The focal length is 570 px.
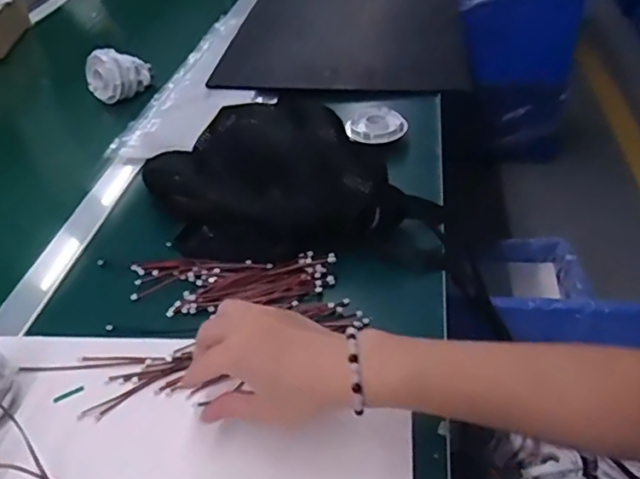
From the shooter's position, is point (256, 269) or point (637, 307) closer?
point (256, 269)

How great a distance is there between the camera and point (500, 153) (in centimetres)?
185.1

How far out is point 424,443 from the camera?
0.361 m

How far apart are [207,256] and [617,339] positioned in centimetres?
49.0

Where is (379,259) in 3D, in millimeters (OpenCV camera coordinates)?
(54, 18, 504)

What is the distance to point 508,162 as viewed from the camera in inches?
74.08

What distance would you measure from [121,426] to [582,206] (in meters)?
1.915

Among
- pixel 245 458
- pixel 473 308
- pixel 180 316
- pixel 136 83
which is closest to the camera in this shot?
pixel 245 458

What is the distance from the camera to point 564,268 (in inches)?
45.49

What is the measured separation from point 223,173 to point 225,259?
89 mm

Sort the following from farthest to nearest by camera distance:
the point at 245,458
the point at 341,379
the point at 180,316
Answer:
the point at 180,316
the point at 245,458
the point at 341,379

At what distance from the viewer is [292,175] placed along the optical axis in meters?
0.514

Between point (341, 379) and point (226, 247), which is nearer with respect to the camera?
point (341, 379)

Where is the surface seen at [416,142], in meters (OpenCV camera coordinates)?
(0.124, -0.125, 0.726)

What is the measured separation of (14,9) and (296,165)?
83.6cm

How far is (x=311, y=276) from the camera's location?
0.485m

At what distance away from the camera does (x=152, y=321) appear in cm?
46.8

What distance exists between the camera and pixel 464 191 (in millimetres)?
1873

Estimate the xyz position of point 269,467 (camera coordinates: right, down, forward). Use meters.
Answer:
(-0.031, 0.143, 0.353)

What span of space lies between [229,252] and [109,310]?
4.40 inches

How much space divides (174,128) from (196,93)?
8.7 centimetres

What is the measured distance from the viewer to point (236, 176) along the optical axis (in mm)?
537

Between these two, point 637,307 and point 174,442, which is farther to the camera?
point 637,307
